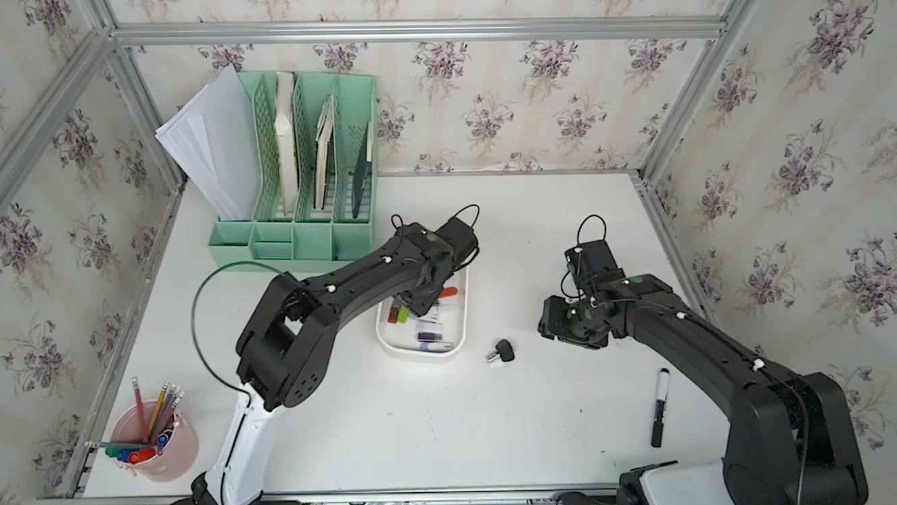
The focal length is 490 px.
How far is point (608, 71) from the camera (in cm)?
107.7
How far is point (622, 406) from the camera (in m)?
0.865
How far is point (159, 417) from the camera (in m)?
0.762
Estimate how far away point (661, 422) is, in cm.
83.9
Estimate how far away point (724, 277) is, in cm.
102.3
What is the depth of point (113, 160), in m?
1.012
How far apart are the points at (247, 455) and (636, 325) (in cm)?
49.7
